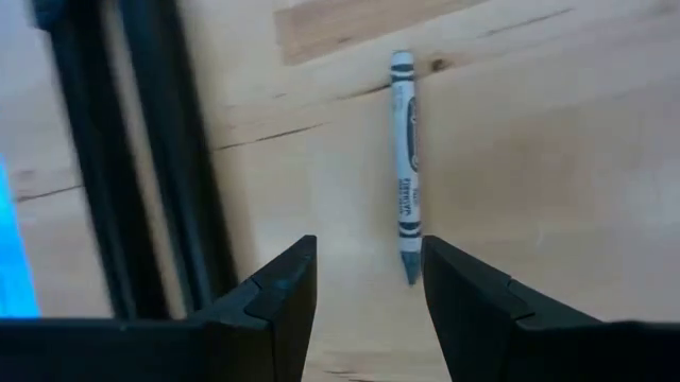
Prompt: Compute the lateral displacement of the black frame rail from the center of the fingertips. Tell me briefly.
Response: Approximately 9.9 cm left.

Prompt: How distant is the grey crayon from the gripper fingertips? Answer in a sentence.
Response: Distance is 4.1 cm.

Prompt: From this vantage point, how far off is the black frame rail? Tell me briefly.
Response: About 16.7 cm from the camera.

